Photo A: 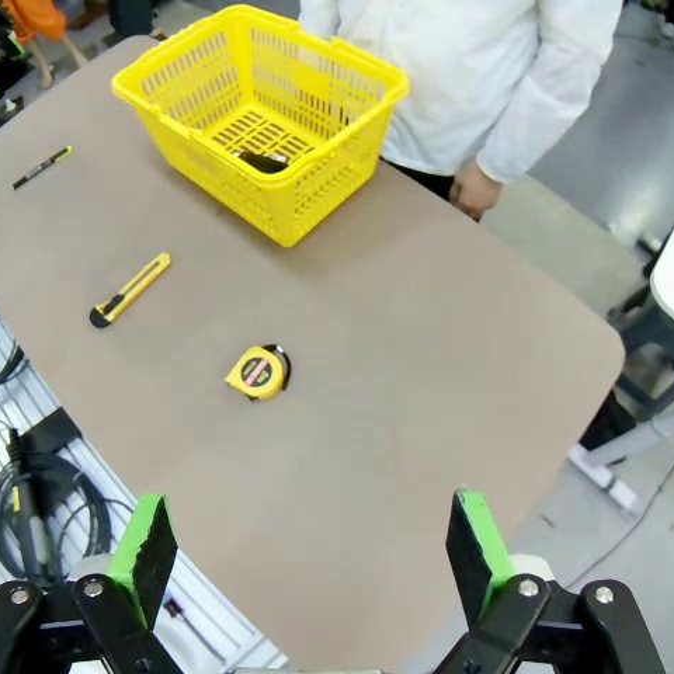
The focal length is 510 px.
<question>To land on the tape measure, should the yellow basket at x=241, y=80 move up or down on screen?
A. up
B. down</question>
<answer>B</answer>
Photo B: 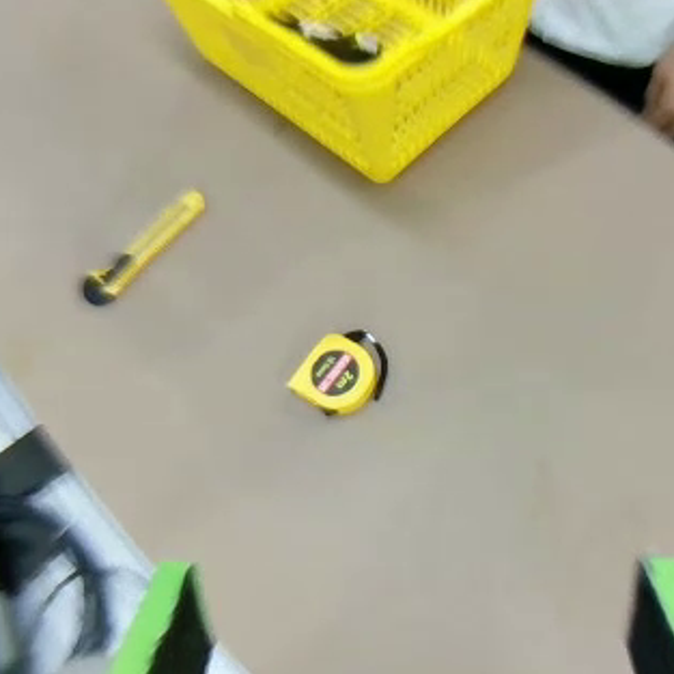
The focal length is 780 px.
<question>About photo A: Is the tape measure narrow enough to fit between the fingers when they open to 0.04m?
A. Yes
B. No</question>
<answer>B</answer>
